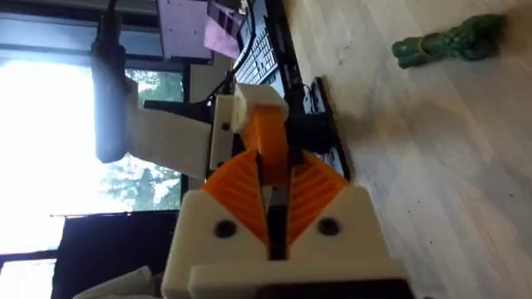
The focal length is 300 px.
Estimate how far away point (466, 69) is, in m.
0.257
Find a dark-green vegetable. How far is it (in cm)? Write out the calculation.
Location: (450, 41)
Endpoints: (393, 54), (502, 33)
Size in the image = √((502 - 393)² + (54 - 33)²) = 111 px
Actual size ≈ 9.2 cm
Depth = focal length × actual size / size in the image = 300 × 9.2 / 111 = 24.9 cm
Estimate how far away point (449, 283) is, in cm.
26.5
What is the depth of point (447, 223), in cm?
26.9
